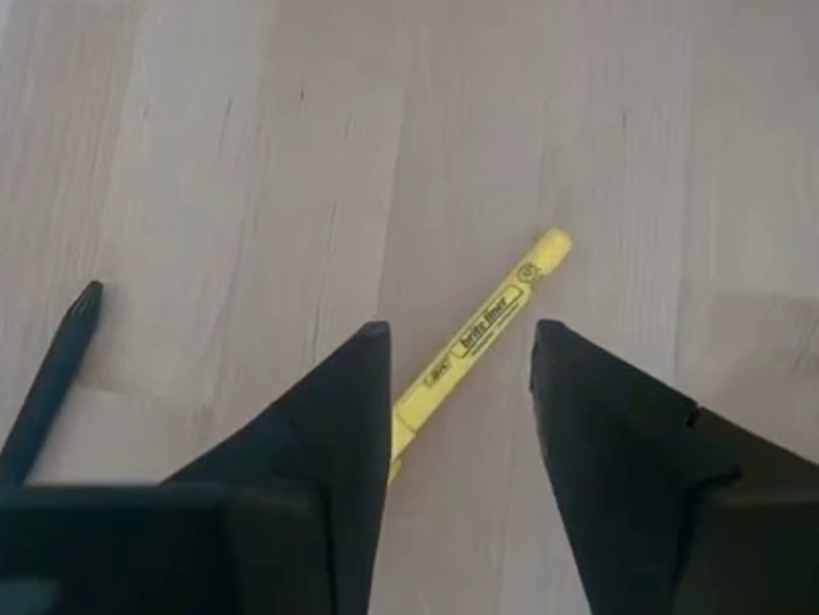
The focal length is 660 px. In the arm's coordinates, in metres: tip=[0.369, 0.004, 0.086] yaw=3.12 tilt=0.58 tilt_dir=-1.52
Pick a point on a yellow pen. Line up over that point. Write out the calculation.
Yellow pen: at (474, 334)
Spot straight below the gripper: (450, 384)
Offset right in the picture ≈ 0.008 m
Offset up in the picture ≈ 0.015 m
Picture right, in the arm's axes = (cos(yaw), sin(yaw)) = (cos(3.12), sin(3.12)) = (-1.000, 0.022)
Picture up, in the arm's axes = (-sin(yaw), cos(yaw)) = (-0.022, -1.000)
Move = offset right * picture right + offset up * picture up = 0.008 * (-1.000, 0.022) + 0.015 * (-0.022, -1.000) = (-0.008, -0.015) m
New position = tip + move = (0.369, 0.004) + (-0.008, -0.015) = (0.361, -0.011) m
Distance to move = sqrt((-0.008)^2 + (-0.015)^2) = 0.017 m
Already lined up (within 0.02 m)? 0.017 < 0.02, so yes
